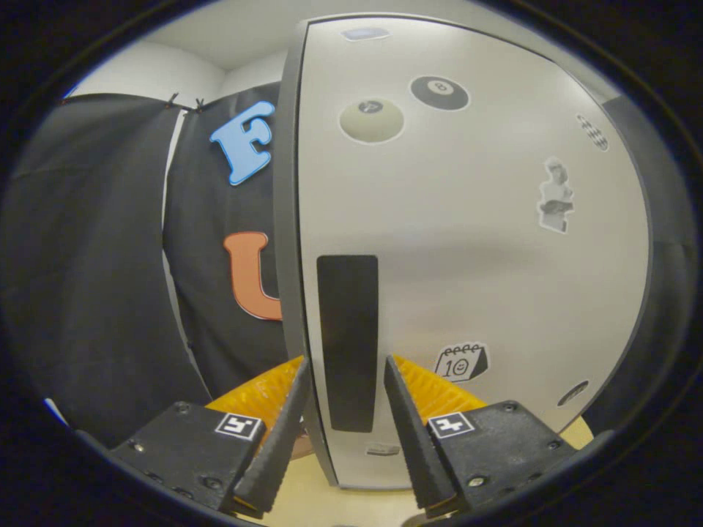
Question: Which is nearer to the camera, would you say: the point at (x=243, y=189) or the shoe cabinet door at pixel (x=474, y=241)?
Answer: The shoe cabinet door at pixel (x=474, y=241)

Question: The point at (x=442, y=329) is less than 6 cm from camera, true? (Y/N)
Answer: N

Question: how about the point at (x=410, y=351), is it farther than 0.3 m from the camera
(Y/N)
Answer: N

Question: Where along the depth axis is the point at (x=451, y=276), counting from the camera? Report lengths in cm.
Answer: 12.5 cm

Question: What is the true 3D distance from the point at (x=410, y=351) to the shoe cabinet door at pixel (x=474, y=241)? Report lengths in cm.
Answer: 8.4 cm

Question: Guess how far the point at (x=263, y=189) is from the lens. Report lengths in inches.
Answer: 27.3 in

